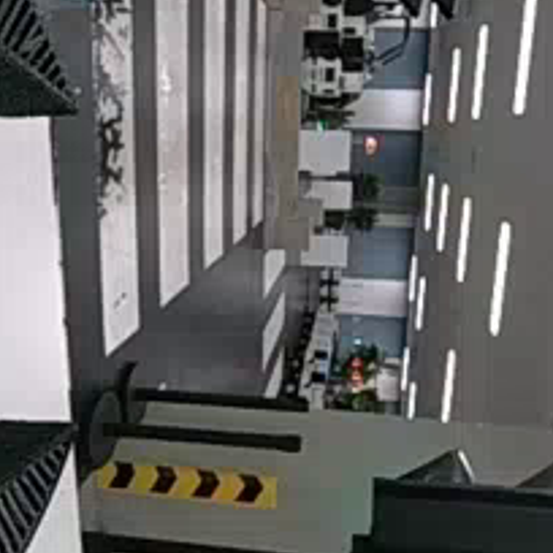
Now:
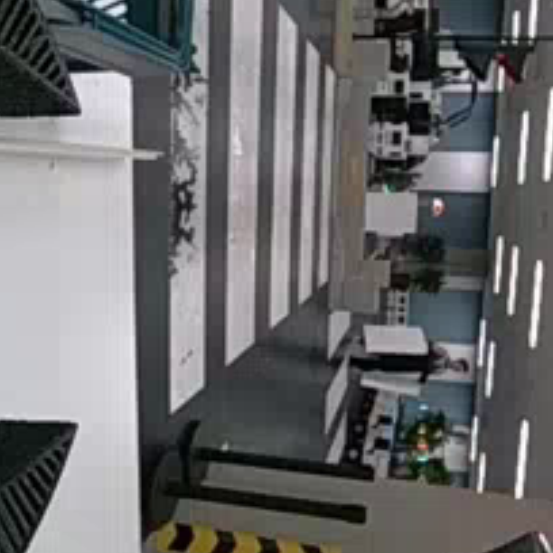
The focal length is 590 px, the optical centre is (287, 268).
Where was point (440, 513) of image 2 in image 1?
[370, 438]
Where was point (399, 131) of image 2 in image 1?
[333, 67]
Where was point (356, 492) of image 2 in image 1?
[291, 423]
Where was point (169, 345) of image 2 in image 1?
[101, 288]
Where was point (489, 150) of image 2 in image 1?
[421, 88]
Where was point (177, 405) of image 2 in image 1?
[112, 347]
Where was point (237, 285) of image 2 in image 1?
[169, 226]
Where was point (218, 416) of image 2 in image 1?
[154, 356]
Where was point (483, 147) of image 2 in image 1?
[416, 85]
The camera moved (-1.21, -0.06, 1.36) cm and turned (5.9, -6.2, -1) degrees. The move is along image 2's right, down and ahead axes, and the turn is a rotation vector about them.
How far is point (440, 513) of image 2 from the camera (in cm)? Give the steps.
Match in image 1: (370, 438)
Lens distortion: small
Without the rotation = (370, 438) rotated by (-5.9, 6.2, 1) degrees = (437, 513)
Shift in x = 437 − 440 = -3 px, too small to triangulate
Depth by eye ≈ 278.4 cm
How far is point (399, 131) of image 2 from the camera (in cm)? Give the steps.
Match in image 1: (333, 67)
Lens distortion: small
Without the rotation = (333, 67) rotated by (-5.9, 6.2, 1) degrees = (399, 132)
Shift in y = 132 − 131 = 1 px, too small to triangulate
Depth by eye ≈ 898.3 cm
